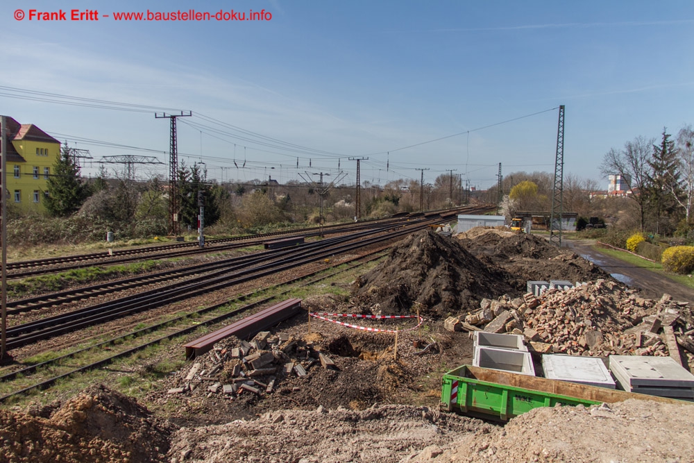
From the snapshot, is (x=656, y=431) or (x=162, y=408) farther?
(x=162, y=408)

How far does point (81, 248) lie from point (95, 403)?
25.4m

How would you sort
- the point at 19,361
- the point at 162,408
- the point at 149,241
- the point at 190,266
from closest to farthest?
the point at 162,408 → the point at 19,361 → the point at 190,266 → the point at 149,241

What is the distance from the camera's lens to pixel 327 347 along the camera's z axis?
36.3 ft

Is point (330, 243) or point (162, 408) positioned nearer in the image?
point (162, 408)

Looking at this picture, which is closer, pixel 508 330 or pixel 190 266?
pixel 508 330

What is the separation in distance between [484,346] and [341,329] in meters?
4.15

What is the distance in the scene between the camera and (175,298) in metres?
15.8

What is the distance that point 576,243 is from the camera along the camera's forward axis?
4347 centimetres

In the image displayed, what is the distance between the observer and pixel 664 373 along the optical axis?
810 cm

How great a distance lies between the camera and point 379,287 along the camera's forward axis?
16.2 meters

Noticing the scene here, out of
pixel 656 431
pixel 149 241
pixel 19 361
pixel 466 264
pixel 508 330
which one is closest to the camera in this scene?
pixel 656 431

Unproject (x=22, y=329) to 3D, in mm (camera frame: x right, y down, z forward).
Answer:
(-8773, 2646, 11703)

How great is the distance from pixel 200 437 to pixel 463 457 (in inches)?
150

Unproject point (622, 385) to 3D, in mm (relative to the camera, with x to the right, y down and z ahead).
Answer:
(5249, 2931, 8234)

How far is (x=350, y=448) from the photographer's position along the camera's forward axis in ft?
20.4

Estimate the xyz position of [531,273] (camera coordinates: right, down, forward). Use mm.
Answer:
(9127, 2063, 21438)

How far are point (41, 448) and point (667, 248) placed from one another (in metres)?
33.9

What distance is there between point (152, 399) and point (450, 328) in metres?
8.48

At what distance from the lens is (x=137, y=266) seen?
21.0m

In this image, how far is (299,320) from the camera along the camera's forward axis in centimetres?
1377

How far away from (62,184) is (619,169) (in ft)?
193

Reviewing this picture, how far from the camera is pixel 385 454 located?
6145 mm
